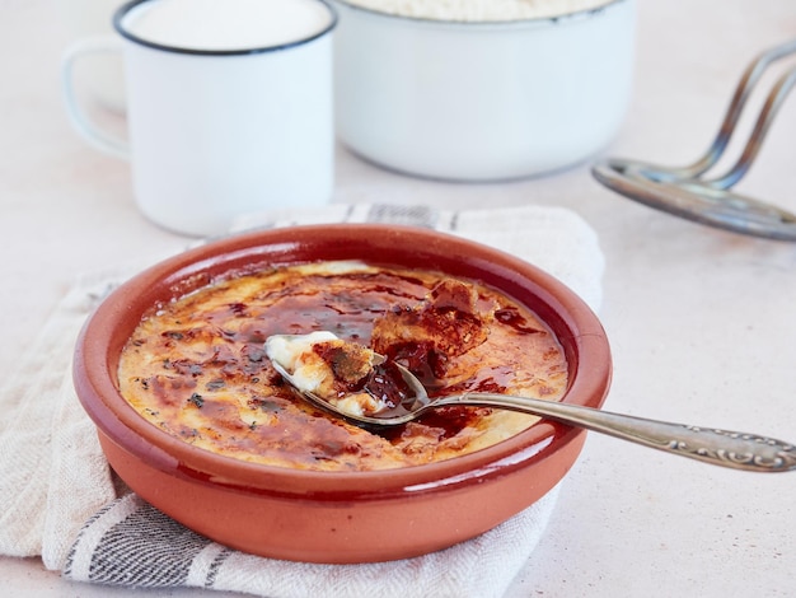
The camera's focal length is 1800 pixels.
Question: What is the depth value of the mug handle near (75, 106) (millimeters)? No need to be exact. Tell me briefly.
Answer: I'd say 698 mm.

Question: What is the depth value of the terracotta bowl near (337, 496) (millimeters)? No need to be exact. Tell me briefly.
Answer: I'd say 444 mm.

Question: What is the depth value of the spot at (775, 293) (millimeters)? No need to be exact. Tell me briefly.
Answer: I'd say 644 mm.

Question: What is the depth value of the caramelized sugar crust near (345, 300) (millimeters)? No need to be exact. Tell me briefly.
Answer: I'd say 547 mm.

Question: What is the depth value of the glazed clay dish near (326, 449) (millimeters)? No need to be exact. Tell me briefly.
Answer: I'd say 470 mm.

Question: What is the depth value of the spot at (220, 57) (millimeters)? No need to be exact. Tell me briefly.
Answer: I'd say 629 mm.

